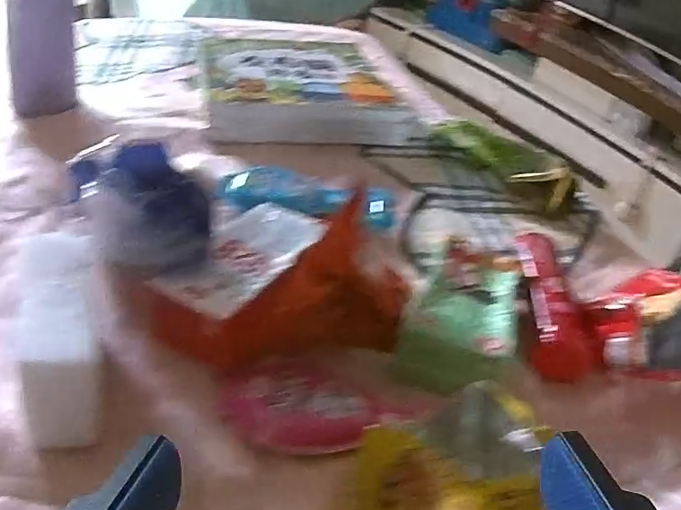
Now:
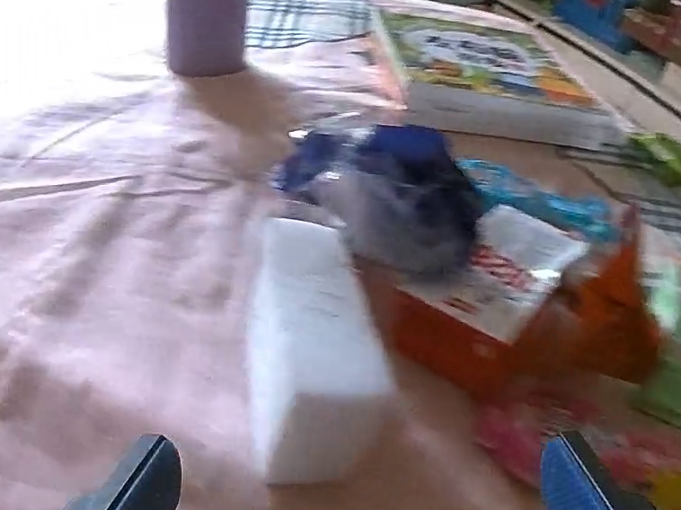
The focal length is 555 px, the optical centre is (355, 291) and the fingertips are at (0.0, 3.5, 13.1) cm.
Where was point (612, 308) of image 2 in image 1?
[325, 282]
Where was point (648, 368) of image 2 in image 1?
[395, 337]
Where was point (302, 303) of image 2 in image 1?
[38, 299]
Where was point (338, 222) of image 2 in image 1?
[93, 231]
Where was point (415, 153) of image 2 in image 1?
[145, 166]
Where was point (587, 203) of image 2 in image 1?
[371, 194]
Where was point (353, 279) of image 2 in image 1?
[92, 277]
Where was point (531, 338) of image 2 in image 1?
[250, 315]
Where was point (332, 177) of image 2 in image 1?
[92, 194]
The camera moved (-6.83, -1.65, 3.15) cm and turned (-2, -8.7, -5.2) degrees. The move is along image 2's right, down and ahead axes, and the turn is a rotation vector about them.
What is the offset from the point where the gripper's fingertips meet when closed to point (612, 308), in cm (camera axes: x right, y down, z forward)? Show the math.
Match in image 1: (325, 282)
Lens distortion: too large to triangulate
Estimated depth ≈ 18.0 cm
Right of the camera ≈ 9.0 cm
Down from the camera ≈ 0.6 cm
From the fingertips = (right, down, depth) - fingertips = (9.0, 0.6, 18.0) - (0.0, 3.5, 13.1) = (9.0, -2.9, 4.9) cm
Between the fingers? no
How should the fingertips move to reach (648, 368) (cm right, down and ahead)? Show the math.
Match in image 1: (395, 337)
Lens distortion: too large to triangulate
Estimated depth ≈ 19.8 cm
Right of the camera ≈ 11.7 cm
Down from the camera ≈ 3.1 cm
From the fingertips = (right, down, depth) - fingertips = (11.7, 3.1, 19.8) - (0.0, 3.5, 13.1) = (11.7, -0.4, 6.7) cm
Between the fingers? no
